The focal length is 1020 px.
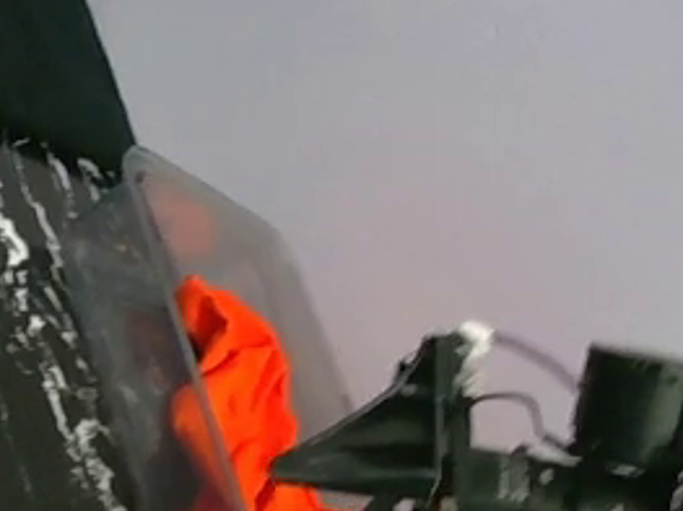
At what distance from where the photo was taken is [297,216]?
37.94 inches

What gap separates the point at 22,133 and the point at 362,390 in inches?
14.95

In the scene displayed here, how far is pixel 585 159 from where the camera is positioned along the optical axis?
35.30 inches

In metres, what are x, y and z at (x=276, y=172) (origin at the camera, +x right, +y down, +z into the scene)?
(-0.063, -0.076, 0.974)

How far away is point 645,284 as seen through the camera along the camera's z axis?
2.860ft

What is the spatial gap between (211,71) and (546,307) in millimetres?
389

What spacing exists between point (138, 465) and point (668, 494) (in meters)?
0.33

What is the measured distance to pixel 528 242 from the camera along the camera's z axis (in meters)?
0.90

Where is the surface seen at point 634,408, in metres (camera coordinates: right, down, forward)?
(0.147, 0.079, 0.527)

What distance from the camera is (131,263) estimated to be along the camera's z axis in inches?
28.05

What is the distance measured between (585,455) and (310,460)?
0.501 ft

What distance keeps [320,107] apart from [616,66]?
25.6 cm

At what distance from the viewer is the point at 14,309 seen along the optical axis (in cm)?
63.2

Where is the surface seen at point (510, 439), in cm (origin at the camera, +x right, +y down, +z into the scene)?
(14.4, 16.0, 88.5)

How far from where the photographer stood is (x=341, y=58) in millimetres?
967

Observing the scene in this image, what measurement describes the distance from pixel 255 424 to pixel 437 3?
1.347 feet

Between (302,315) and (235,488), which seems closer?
(235,488)

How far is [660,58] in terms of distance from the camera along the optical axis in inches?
34.94

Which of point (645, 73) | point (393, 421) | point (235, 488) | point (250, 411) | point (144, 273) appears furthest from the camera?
point (645, 73)

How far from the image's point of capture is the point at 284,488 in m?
0.73

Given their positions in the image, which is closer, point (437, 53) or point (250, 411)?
point (250, 411)

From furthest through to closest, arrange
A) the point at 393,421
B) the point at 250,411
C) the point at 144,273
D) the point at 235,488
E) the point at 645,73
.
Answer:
the point at 645,73 > the point at 250,411 > the point at 144,273 > the point at 235,488 > the point at 393,421
